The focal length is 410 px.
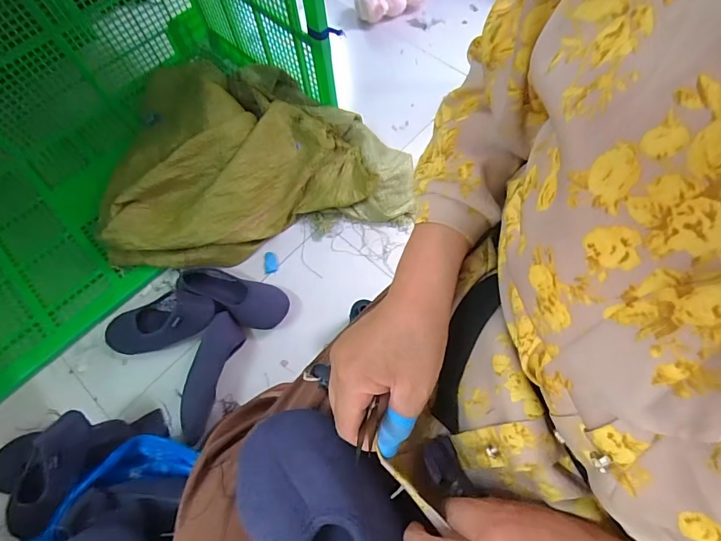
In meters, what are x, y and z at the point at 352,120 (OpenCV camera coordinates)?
(-0.019, -0.375, 1.017)

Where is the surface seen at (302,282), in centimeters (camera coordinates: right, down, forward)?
(-13.0, 2.8, 92.2)

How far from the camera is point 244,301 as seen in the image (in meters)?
0.86

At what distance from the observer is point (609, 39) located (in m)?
0.18

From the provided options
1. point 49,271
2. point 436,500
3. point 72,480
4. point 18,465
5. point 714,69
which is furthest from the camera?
point 49,271

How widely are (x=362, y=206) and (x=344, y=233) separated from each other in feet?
0.25

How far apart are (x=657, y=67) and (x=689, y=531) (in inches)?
7.39

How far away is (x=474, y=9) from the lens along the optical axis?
1.26 metres

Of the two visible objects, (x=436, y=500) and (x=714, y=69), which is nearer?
(x=714, y=69)

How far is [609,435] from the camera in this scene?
0.620ft

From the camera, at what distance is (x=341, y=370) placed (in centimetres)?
28.4

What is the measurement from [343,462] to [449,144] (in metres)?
0.26

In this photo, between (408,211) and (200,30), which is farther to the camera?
(200,30)

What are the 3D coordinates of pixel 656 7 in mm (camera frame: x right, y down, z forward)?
(123, -109, 166)

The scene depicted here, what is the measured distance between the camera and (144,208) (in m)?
0.90

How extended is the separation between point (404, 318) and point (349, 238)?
70.1 centimetres

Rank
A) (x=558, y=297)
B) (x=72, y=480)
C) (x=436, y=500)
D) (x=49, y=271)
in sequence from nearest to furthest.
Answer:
(x=558, y=297) < (x=436, y=500) < (x=72, y=480) < (x=49, y=271)

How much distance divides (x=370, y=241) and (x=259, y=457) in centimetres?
69.2

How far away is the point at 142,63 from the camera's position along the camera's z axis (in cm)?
115.7

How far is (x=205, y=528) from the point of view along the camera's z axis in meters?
0.33

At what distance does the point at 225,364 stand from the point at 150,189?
0.40m

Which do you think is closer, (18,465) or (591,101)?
(591,101)

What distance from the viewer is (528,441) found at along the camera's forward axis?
261 mm
